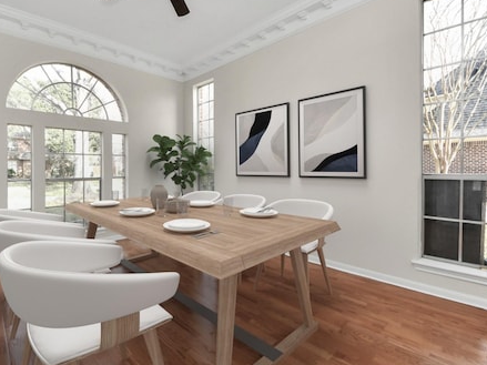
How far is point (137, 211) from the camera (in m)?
2.07
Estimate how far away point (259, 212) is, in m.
2.01
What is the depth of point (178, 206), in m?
2.11
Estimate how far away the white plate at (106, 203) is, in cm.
258.4
